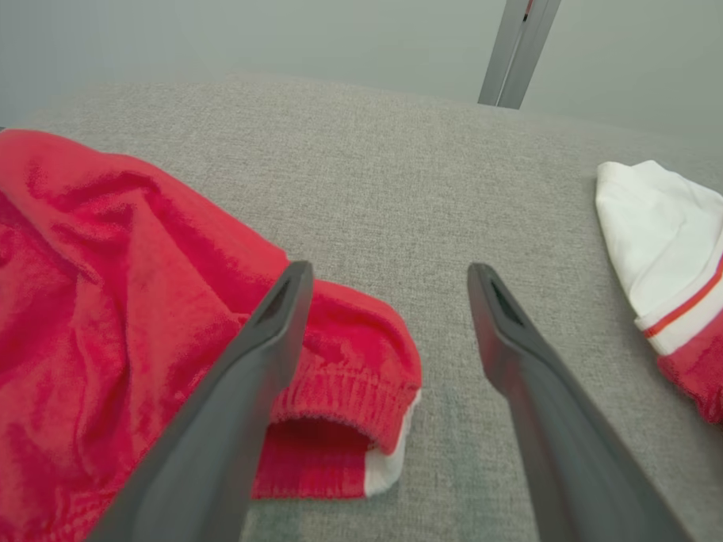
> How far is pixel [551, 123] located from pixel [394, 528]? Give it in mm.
326
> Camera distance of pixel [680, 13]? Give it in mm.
500
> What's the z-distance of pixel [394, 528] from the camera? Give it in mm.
116
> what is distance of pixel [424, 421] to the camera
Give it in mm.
135
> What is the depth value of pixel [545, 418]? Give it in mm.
64
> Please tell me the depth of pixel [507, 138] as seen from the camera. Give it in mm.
283
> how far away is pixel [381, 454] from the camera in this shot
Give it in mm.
105
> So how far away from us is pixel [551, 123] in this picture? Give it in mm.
319
